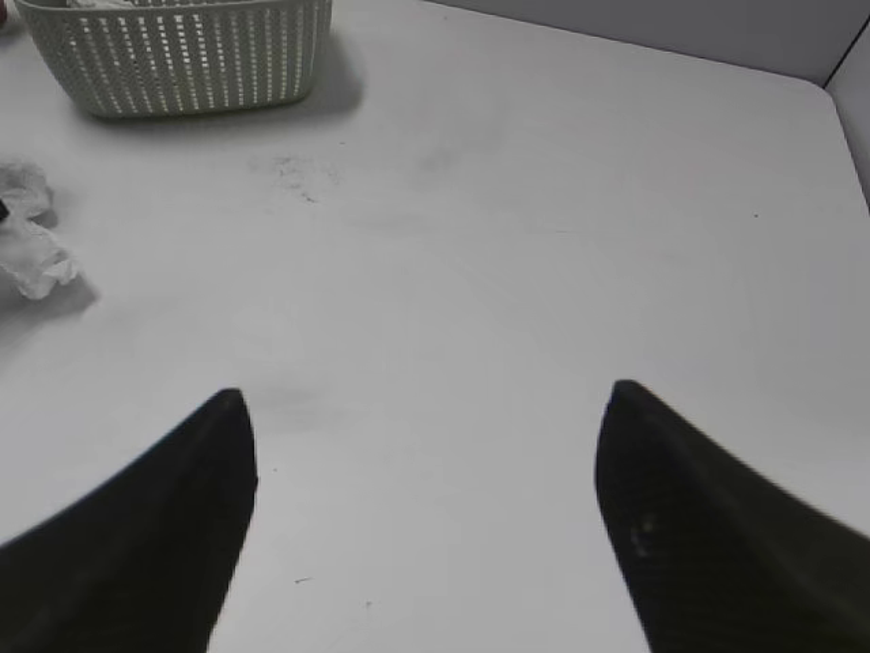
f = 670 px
How far sideways must you move the gripper to be aligned with the basket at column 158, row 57 in centimeters? Roughly is fine. Don't use digits.
seventeen centimetres left
According to the camera on the gripper, do we move up or down to point at the basket?
up
how much further does the gripper need to advance to be level with the basket
Use centimeters. Roughly is fine. Don't use digits.
thirty-seven centimetres
